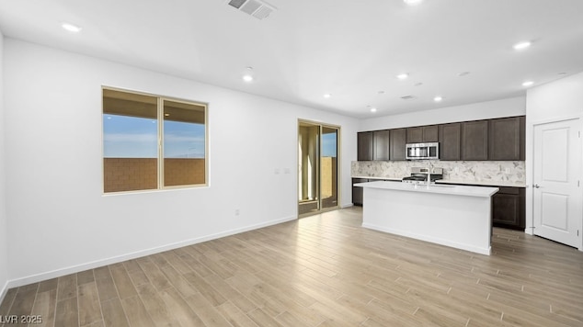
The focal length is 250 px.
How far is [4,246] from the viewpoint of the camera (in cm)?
263

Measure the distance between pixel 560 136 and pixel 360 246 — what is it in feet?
12.5

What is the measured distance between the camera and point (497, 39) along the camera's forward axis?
2.78m

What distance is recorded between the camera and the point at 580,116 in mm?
3842

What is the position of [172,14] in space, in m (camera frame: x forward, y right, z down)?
(2.33, -1.11, -1.39)

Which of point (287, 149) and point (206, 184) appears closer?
point (206, 184)

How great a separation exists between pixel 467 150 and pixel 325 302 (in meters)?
5.33

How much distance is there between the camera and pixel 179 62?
3.42m

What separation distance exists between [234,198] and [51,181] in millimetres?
2515

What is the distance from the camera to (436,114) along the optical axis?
251 inches

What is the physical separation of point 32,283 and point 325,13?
4273mm

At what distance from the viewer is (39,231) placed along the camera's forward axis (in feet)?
9.47

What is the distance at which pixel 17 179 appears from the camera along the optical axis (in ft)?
9.11

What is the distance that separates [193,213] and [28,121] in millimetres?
2301

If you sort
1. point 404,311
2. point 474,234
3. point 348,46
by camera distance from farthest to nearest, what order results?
point 474,234, point 348,46, point 404,311

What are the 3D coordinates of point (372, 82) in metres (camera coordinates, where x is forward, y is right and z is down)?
(4.25, 1.38, -1.38)

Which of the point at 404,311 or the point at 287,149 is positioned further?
the point at 287,149

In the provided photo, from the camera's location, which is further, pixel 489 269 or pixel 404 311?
pixel 489 269

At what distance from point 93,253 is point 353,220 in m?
4.67

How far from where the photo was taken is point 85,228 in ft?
10.4

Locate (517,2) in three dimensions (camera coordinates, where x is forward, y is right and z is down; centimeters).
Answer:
(212, 191, -136)

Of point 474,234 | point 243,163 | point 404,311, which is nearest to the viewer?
point 404,311

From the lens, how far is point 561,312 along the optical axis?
2256mm
